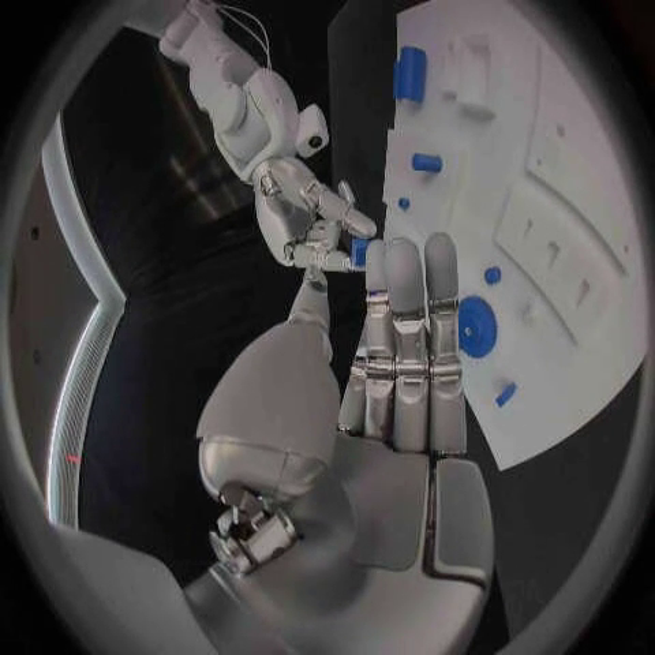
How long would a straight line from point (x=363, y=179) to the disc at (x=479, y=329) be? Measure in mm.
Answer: 362 mm.
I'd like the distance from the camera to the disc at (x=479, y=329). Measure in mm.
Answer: 171 mm.
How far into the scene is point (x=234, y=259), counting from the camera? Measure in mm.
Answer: 1335 mm.
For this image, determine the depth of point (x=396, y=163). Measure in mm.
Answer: 233 mm.
